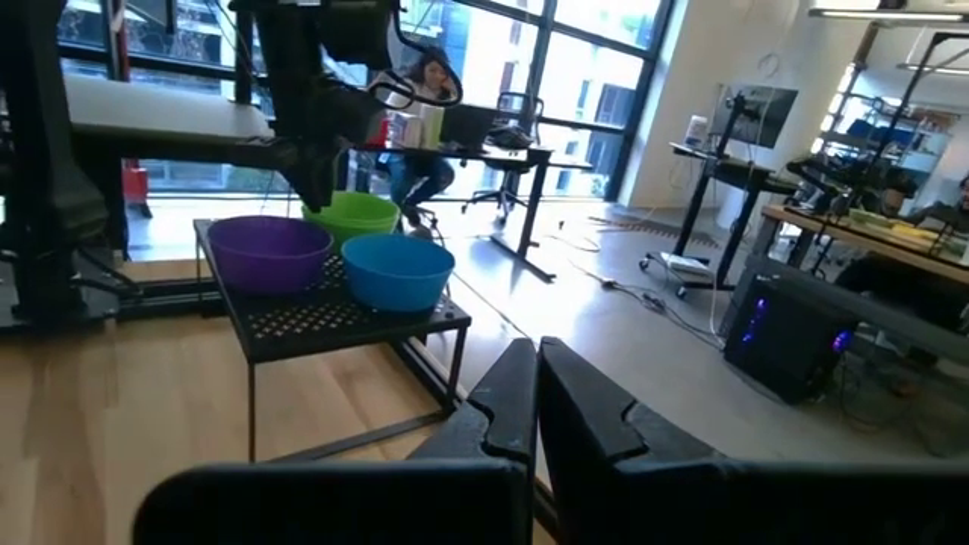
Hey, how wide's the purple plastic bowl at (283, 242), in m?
around 0.101 m
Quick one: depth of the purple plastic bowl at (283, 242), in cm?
around 54.2 cm
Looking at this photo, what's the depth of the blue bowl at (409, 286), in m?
around 0.477 m
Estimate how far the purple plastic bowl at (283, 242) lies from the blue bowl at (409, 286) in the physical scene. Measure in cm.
around 17.0 cm
